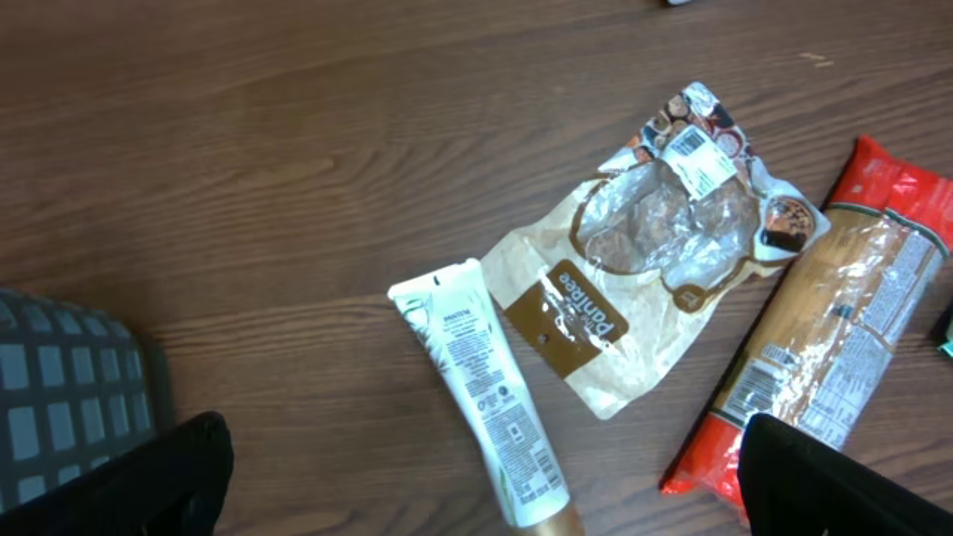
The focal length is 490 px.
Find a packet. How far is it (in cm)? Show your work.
Pixel: (611, 277)
Opposite edges: (538, 349), (754, 153)
Size in the image = √((754 - 538)² + (349 - 153)²) = 292 px
True size ≈ 21.8 cm
Distance = focal length × true size / size in the image = 490 × 21.8 / 292 = 36.6 cm
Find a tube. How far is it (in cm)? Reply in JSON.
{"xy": [441, 300], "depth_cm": 35.9}
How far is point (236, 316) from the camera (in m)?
0.398
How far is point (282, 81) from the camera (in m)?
0.429
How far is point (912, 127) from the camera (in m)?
0.384
